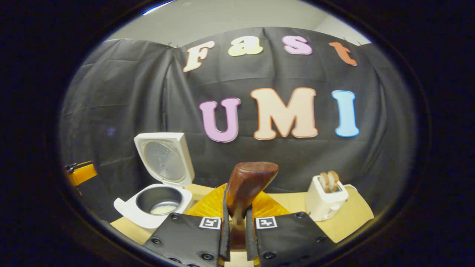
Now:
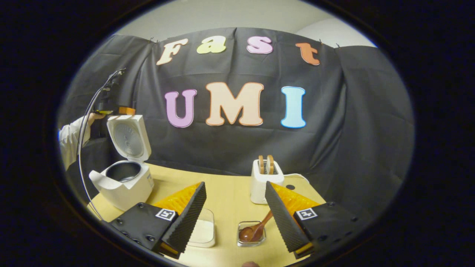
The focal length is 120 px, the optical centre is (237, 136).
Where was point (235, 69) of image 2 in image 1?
[280, 72]
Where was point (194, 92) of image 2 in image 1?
[236, 101]
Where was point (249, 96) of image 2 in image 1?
[301, 104]
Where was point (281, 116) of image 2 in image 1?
[336, 125]
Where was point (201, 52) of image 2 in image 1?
[235, 54]
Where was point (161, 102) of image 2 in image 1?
[196, 114]
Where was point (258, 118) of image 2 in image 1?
[312, 128]
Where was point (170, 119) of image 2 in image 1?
[209, 133]
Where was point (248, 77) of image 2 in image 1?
[295, 81]
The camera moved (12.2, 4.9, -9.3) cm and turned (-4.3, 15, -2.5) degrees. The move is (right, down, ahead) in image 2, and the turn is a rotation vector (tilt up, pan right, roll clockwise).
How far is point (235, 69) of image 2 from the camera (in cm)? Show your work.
Match in image 1: (280, 72)
Lens distortion: too large to triangulate
Depth by eye ~ 64.4 cm
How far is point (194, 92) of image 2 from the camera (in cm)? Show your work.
Match in image 1: (236, 101)
Lens distortion: too large to triangulate
Depth by eye ~ 68.5 cm
